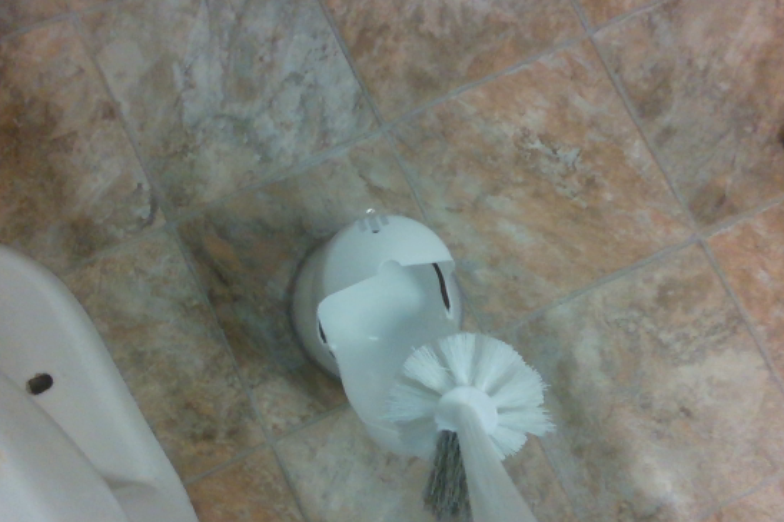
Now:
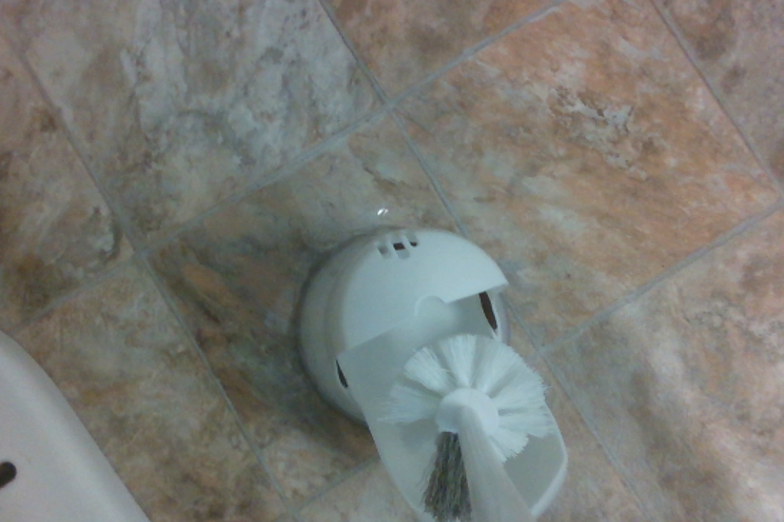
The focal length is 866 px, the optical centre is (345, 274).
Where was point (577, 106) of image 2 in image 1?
[536, 144]
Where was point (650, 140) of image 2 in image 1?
[592, 178]
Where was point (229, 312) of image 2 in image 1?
[237, 278]
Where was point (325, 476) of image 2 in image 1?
[300, 417]
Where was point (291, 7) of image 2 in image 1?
[314, 43]
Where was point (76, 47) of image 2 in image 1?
[139, 55]
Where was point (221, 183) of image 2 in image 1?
[242, 174]
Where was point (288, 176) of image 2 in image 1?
[297, 174]
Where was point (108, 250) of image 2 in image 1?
[145, 218]
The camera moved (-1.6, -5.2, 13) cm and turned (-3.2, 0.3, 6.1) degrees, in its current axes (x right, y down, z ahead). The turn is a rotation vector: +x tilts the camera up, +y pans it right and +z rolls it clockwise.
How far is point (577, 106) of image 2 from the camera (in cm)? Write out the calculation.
Match in image 1: (536, 144)
Lens distortion: small
Without the rotation = (536, 144) rotated by (3.2, -0.3, -6.1) degrees = (516, 75)
Disparity in x = 516 - 577 = -61 px
Pixels from centre = 516 - 345 = 171 px
Depth = (focal length * move right - pixels from centre * move ahead) / disparity = (866 * (-1.6) - 171 * 13) / (-61) = (-1385.6 - 2223) / (-61) = -3608.6 / (-61) = 59.2 cm
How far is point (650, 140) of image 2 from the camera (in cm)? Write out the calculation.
Match in image 1: (592, 178)
Lens distortion: small
Without the rotation = (592, 178) rotated by (3.2, -0.3, -6.1) degrees = (575, 103)
Disparity in x = 575 - 650 = -75 px
Pixels from centre = 575 - 345 = 230 px
Depth = (focal length * move right - pixels from centre * move ahead) / disparity = (866 * (-1.6) - 230 * 13) / (-75) = (-1385.6 - 2990) / (-75) = -4375.6 / (-75) = 58.3 cm
